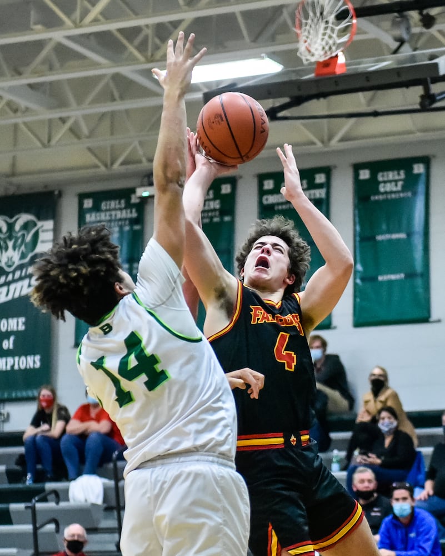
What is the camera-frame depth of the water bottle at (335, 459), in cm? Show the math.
Edges: (335, 449), (335, 472)
Real size across the line of sight ≈ 29.4 cm
Size in pixels = 472 − 449 = 23 px
Focal length ≈ 910 px
Depth = focal length × real size / size in pixels = 910 × 29.4 / 23 = 1163.2 cm
